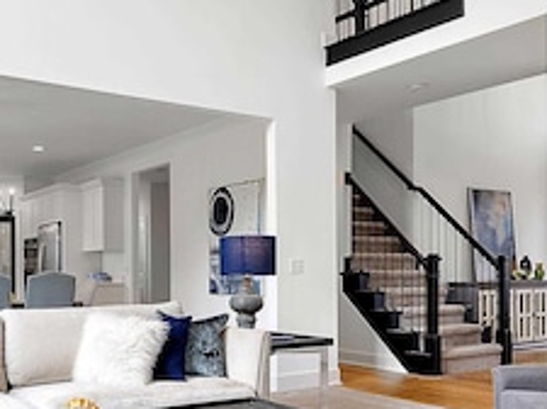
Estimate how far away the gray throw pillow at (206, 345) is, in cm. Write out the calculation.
Endpoints: (207, 317), (205, 377)
Physical size ≈ 35.5 cm
Size in pixels = √((207 − 205)² + (377 − 317)²) = 60 px
Focal length ≈ 700 px
Distance = focal length × physical size / size in pixels = 700 × 35.5 / 60 = 414.2 cm
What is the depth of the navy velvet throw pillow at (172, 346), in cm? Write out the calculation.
Endpoints: (176, 315), (169, 381)
Physical size ≈ 37.8 cm
Size in pixels = √((176 − 169)² + (381 − 315)²) = 66 px
Distance = focal length × physical size / size in pixels = 700 × 37.8 / 66 = 400.9 cm
